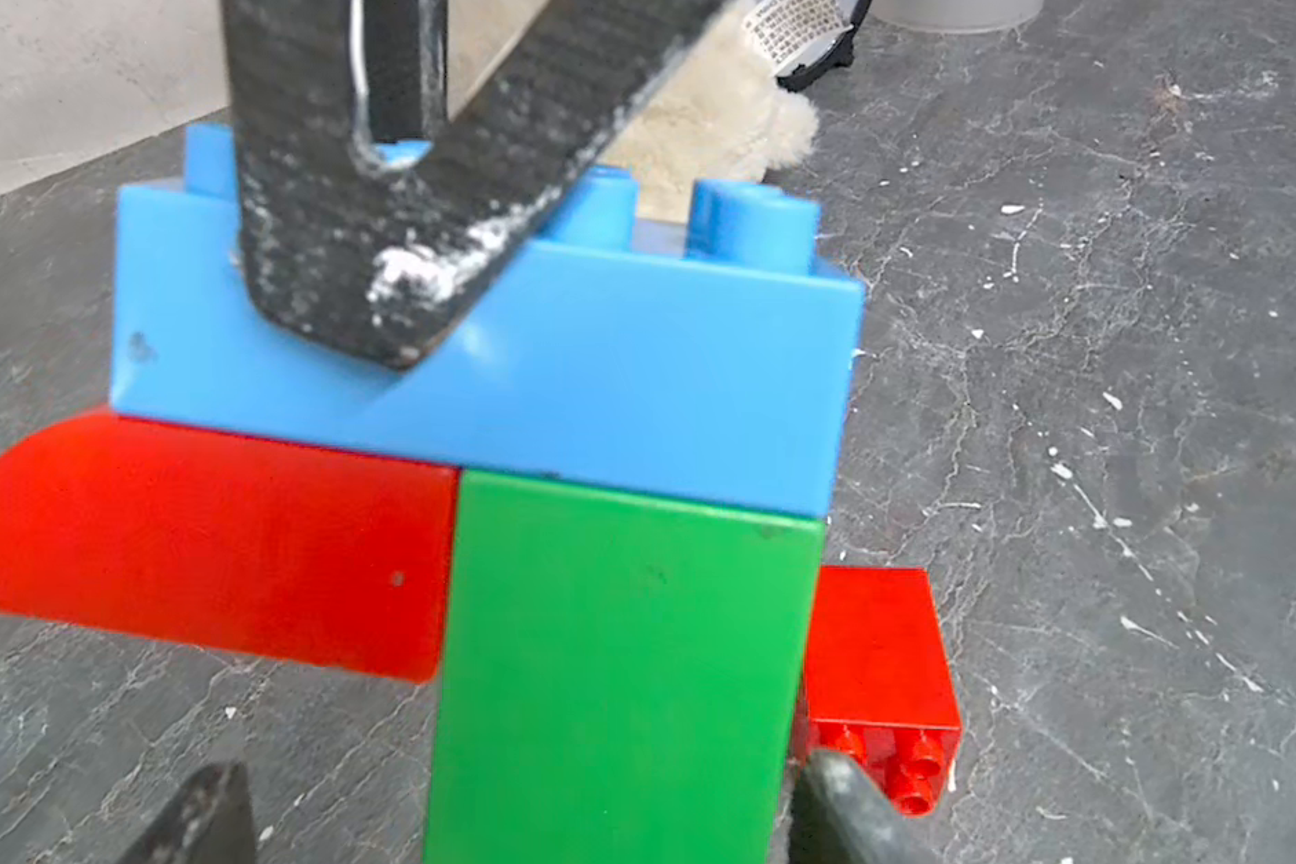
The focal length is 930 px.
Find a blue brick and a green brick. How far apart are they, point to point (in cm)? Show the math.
Blue brick: at (643, 361), depth ~ 7.8 cm
Green brick: at (624, 608), depth ~ 8.1 cm
Offset in the image plane ~ 2.0 cm
Depth offset = 8.1 - 7.8 = 0.3 cm
Straight-line distance = sqrt(offset in the image plane**2 + depth offset**2) = sqrt(2.0**2 + 0.3**2) = 2.0 cm
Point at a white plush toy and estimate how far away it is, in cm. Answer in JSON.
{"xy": [716, 126], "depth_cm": 32.8}
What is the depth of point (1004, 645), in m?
0.241
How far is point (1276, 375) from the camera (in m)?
0.298
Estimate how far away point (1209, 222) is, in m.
0.359
